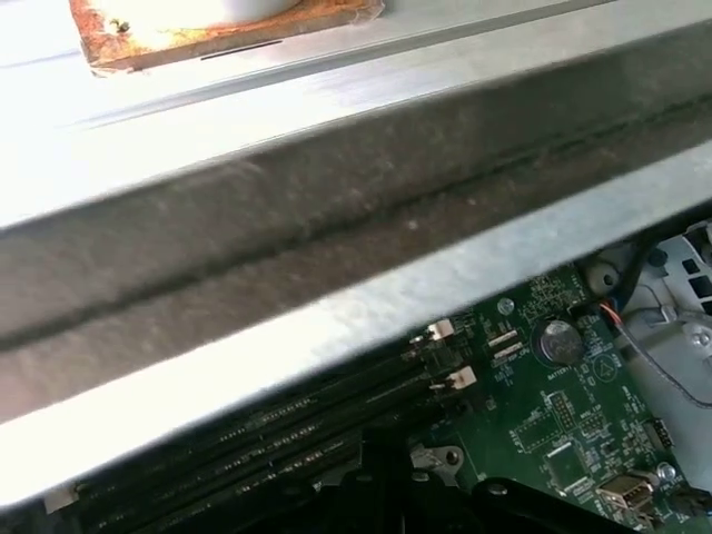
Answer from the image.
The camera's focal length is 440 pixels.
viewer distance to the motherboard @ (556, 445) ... 19 cm
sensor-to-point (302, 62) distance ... 24 cm
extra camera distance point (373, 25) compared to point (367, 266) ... 21 cm
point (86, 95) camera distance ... 21 cm
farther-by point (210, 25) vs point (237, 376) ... 19 cm
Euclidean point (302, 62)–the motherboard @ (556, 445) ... 23 cm
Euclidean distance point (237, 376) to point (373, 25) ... 26 cm
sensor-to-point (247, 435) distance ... 17 cm
